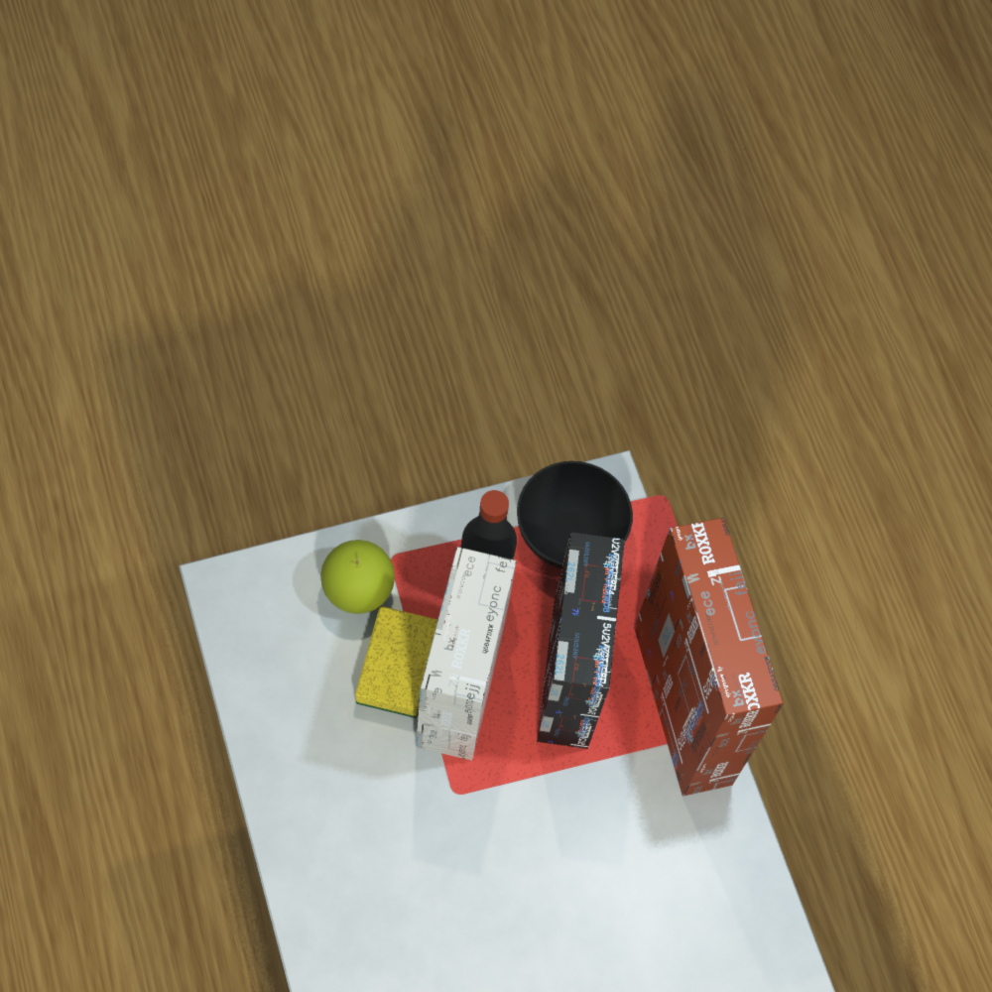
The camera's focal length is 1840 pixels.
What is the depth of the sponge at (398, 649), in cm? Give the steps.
True size ~ 11.5 cm
Opposite edges: (384, 710), (408, 612)
Apparent size = sqrt((408 - 384)**2 + (710 - 612)**2) = 101 px
Distance = focal length * true size / apparent size = 1840 * 11.5 / 101 = 209.5 cm
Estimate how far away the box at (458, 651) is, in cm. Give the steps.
True size ~ 6.7 cm
Opposite edges: (431, 645), (495, 661)
Apparent size = sqrt((495 - 431)**2 + (661 - 645)**2) = 66 px
Distance = focal length * true size / apparent size = 1840 * 6.7 / 66 = 186.8 cm
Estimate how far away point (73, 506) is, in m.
2.789
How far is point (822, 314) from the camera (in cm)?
301.8
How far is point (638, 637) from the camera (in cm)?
209.9
